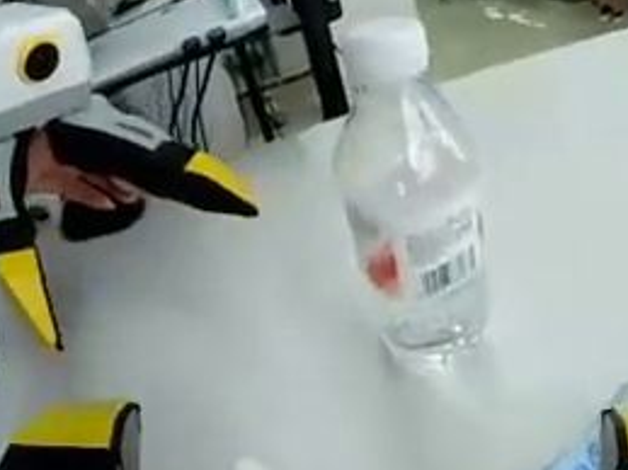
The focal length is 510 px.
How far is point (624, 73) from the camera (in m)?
0.55
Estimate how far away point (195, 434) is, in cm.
24.7
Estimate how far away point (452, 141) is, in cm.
19.8
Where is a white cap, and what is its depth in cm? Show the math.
Position in the image: (384, 49)
Endpoints: (345, 56), (427, 46)
Apparent size = √((427 - 345)² + (56 - 46)²) = 83 px
True size ≈ 3.0 cm
Depth = focal length · true size / apparent size = 510 · 3.0 / 83 = 18.4 cm
